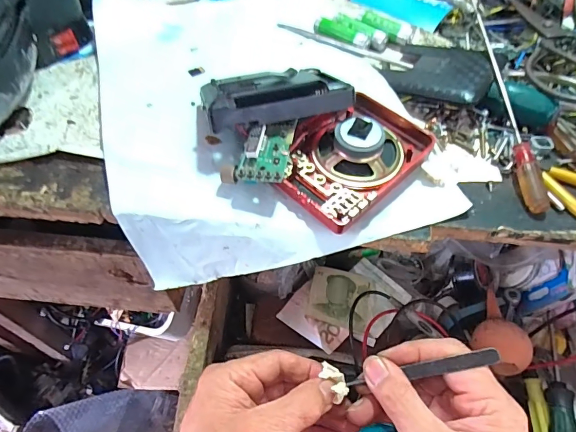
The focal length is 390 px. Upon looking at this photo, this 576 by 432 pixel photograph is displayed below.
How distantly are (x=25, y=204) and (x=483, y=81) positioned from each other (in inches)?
15.17

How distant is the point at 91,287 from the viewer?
407mm

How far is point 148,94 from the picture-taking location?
357 mm

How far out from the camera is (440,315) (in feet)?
1.39

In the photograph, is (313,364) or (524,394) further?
(524,394)

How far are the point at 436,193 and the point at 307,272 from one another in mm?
167

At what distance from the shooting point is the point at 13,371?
0.92 m

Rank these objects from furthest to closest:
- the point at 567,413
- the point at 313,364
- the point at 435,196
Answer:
the point at 567,413 → the point at 435,196 → the point at 313,364

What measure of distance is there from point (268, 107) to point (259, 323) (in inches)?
8.28

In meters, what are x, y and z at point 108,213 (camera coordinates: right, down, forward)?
(-0.135, -0.002, 0.291)

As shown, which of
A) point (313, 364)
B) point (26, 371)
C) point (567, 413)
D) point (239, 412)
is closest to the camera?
point (239, 412)

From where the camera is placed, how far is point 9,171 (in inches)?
12.11

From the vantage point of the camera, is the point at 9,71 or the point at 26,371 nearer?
the point at 9,71

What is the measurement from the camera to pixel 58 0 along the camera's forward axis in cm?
37.0

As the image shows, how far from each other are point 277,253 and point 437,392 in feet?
0.47

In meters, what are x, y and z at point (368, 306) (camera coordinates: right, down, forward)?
(0.081, 0.091, 0.391)

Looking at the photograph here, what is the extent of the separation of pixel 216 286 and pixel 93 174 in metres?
0.14

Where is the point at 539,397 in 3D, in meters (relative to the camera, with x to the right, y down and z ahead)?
(0.240, 0.174, 0.369)

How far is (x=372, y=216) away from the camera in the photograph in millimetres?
288

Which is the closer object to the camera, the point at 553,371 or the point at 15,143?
the point at 15,143

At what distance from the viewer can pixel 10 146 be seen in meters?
0.32

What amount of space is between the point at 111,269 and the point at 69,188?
101 millimetres

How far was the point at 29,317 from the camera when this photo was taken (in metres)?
0.76
